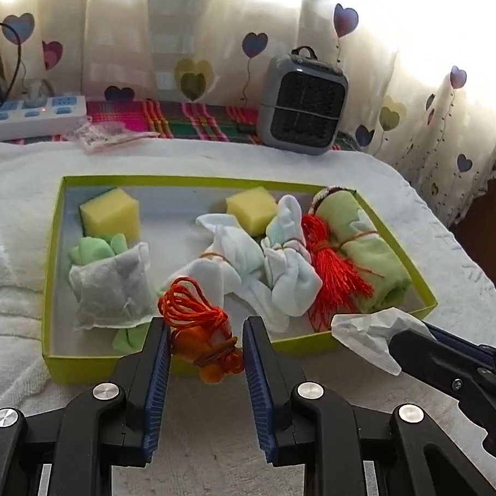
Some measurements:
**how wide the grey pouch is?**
4.3 centimetres.

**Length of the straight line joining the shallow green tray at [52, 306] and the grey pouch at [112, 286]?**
3.8 centimetres.

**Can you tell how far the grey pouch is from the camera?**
17.8 centimetres.

